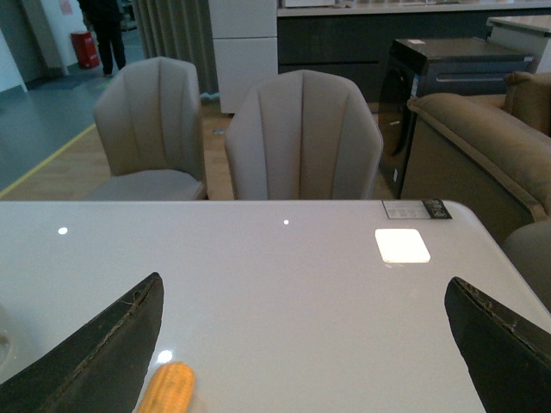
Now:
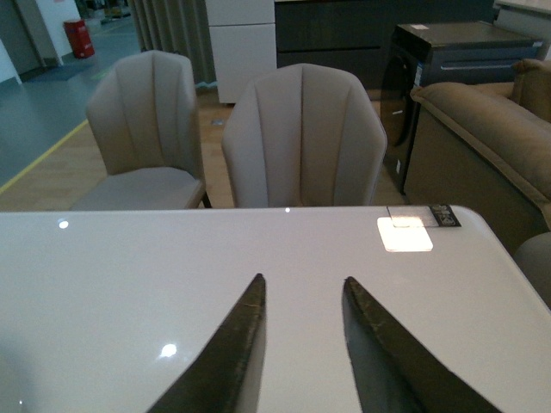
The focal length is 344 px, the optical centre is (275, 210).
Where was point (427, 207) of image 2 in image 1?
[420, 201]
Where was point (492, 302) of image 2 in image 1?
[480, 287]
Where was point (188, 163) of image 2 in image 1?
[191, 166]
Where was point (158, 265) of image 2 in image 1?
[163, 251]
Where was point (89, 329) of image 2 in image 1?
[97, 306]
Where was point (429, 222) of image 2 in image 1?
[421, 213]
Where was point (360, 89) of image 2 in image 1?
[358, 94]
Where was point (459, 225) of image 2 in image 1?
[450, 218]
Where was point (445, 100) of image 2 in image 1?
[440, 109]
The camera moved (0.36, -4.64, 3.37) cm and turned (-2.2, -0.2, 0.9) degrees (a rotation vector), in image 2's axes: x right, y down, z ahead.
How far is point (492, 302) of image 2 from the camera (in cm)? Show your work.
In image 1: (480, 287)
Lens distortion: small
With the camera's turn undone = (480, 287) rotated by (2.2, 0.2, -0.9) degrees = (481, 270)
Disparity in y = 270 - 302 = -32 px
Pixels from centre = 270 - 210 = 60 px
Depth = (focal length * move down - pixels from centre * move ahead) / disparity = (344 * (-4.64) - 60 * 3.37) / (-32) = (-1596.16 - 202.2) / (-32) = -1798.36 / (-32) = 56.2 cm
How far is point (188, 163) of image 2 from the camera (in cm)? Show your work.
In image 1: (191, 166)
Lens distortion: small
With the camera's turn undone = (191, 166) rotated by (2.2, 0.2, -0.9) degrees = (191, 154)
Disparity in y = 154 - 163 = -9 px, too small to triangulate
Estimated depth ≈ 142.5 cm
